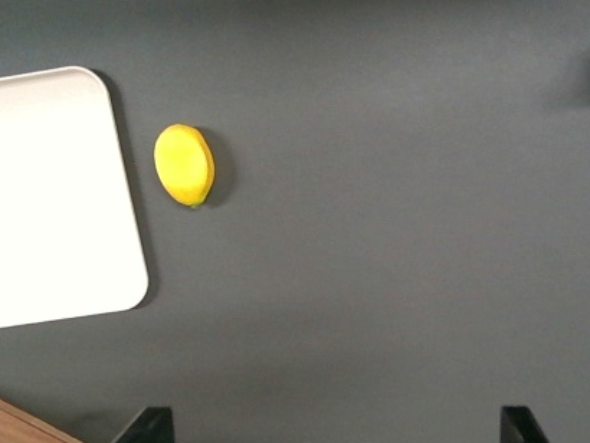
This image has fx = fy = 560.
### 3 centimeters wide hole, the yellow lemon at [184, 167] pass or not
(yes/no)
No

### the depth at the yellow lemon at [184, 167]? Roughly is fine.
~57 centimeters

